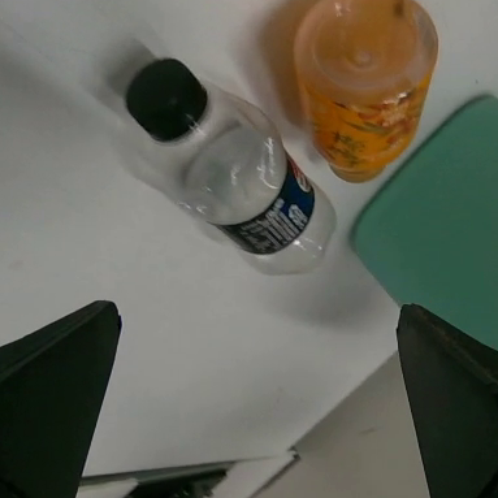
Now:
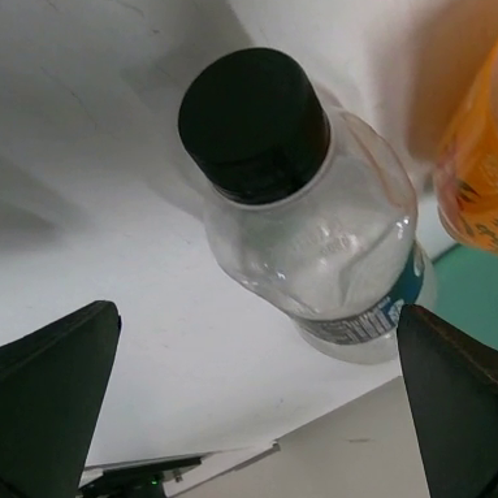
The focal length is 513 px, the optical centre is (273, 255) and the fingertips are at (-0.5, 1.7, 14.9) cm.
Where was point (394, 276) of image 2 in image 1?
[279, 181]
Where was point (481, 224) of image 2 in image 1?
[330, 145]
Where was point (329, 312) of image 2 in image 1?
[245, 211]
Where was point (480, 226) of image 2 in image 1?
[331, 148]
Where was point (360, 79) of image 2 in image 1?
[235, 75]
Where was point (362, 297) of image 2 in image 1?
[261, 197]
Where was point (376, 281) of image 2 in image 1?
[268, 186]
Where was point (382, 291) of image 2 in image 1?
[274, 192]
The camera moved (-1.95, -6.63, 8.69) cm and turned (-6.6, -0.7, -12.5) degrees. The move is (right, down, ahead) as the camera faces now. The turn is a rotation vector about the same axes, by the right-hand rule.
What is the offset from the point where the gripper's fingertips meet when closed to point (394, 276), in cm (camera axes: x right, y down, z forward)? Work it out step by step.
In image 1: (279, 181)
Lens distortion: small
Without the rotation = (279, 181) rotated by (6.6, 0.7, 12.5) degrees = (308, 124)
Parallax in y = 124 - 276 = -152 px
Pixels from centre = 124 - 255 = -131 px
Depth = (focal length * move down - pixels from centre * move ahead) / parallax = (513 * (-6.63) - (-131) * 8.69) / (-152) = (-3401.19 - (-1138.39)) / (-152) = -2262.8 / (-152) = 14.9 cm
Right of the camera = (x - centre x) * depth / focal length = (394 - 273) * 14.9 / 513 = 3.5 cm
Down from the camera = (y - centre y) * depth / focal length = (276 - 255) * 14.9 / 513 = 0.6 cm
Offset = (right, down, depth) - fingertips = (3.5, 0.6, 14.9) - (-0.5, 1.7, 14.9) = (4.0, -1.1, 0.0) cm
Would closing now pinch that exact spot? maybe
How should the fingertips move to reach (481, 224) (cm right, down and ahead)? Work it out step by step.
In image 1: (330, 145)
Lens distortion: small
Without the rotation = (330, 145) rotated by (6.6, 0.7, 12.5) degrees = (368, 98)
Parallax in y = 98 - 224 = -126 px
Pixels from centre = 98 - 255 = -157 px
Depth = (focal length * move down - pixels from centre * move ahead) / parallax = (513 * (-6.63) - (-157) * 8.69) / (-126) = (-3401.19 - (-1364.33)) / (-126) = -2036.86 / (-126) = 16.2 cm
Right of the camera = (x - centre x) * depth / focal length = (481 - 273) * 16.2 / 513 = 6.6 cm
Down from the camera = (y - centre y) * depth / focal length = (224 - 255) * 16.2 / 513 = -1.0 cm
Offset = (right, down, depth) - fingertips = (6.6, -1.0, 16.2) - (-0.5, 1.7, 14.9) = (7.1, -2.7, 1.3) cm
Would closing now pinch that exact spot? no
